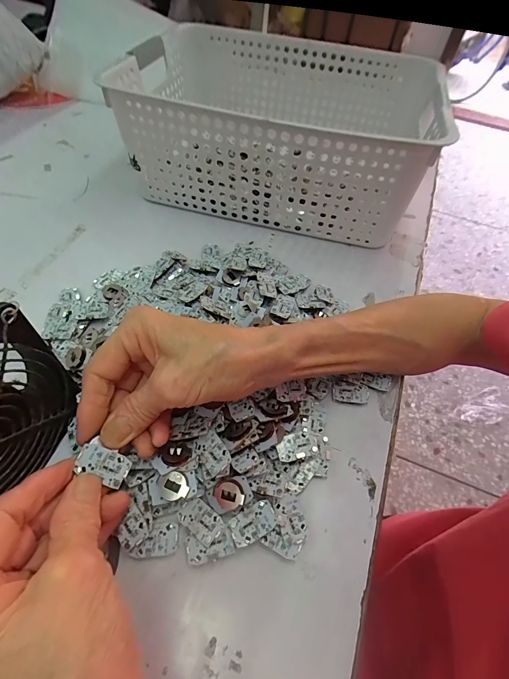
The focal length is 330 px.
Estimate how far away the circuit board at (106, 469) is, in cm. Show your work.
Edges: (78, 453), (127, 476)
Actual size ≈ 3.1 cm
Apparent size = sqrt((127 - 78)^2 + (476 - 453)^2) = 54 px
Distance from the camera = focal length * actual size / apparent size = 330 * 3.1 / 54 = 18.9 cm
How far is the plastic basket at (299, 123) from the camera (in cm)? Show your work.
Edges: (98, 81), (459, 137)
Actual size ≈ 46.4 cm
Apparent size = sqrt((459 - 98)^2 + (137 - 81)^2) = 365 px
Distance from the camera = focal length * actual size / apparent size = 330 * 46.4 / 365 = 42.0 cm
